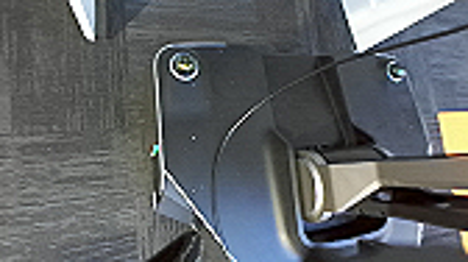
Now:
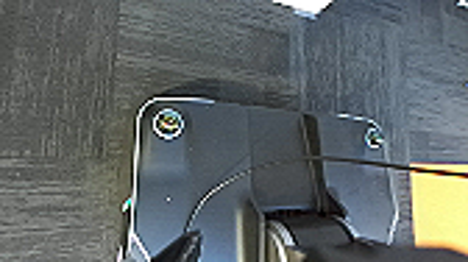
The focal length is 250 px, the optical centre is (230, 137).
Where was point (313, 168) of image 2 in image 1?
[336, 107]
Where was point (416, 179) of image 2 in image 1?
[446, 128]
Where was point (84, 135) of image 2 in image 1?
[106, 107]
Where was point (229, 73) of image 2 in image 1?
[238, 37]
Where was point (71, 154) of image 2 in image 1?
[95, 126]
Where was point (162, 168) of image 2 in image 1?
[185, 109]
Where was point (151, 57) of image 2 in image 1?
[159, 27]
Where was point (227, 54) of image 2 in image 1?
[232, 18]
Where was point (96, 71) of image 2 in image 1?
[109, 45]
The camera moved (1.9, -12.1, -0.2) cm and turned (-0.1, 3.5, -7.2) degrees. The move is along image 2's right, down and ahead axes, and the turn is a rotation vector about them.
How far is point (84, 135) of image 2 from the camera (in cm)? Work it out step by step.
In image 1: (106, 107)
Lens distortion: small
Corrected for the turn = (106, 107) rotated by (0.1, -3.5, 7.2) degrees = (91, 89)
Disparity in y = 89 - 135 = -46 px
Pixels from centre = 89 - 137 = -48 px
Depth = (focal length × move down - pixels from centre × move ahead) / disparity = (250 × (-12.1) - (-48) × (-0.2)) / (-46) = (-3025 - 9.6) / (-46) = -3034.6 / (-46) = 66.0 cm
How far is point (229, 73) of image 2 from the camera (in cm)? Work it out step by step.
In image 1: (238, 37)
Lens distortion: small
Corrected for the turn = (238, 37) rotated by (0.1, -3.5, 7.2) degrees = (235, 37)
Disparity in y = 37 - 73 = -36 px
Pixels from centre = 37 - 137 = -100 px
Depth = (focal length × move down - pixels from centre × move ahead) / disparity = (250 × (-12.1) - (-100) × (-0.2)) / (-36) = (-3025 - 20) / (-36) = -3045 / (-36) = 84.6 cm
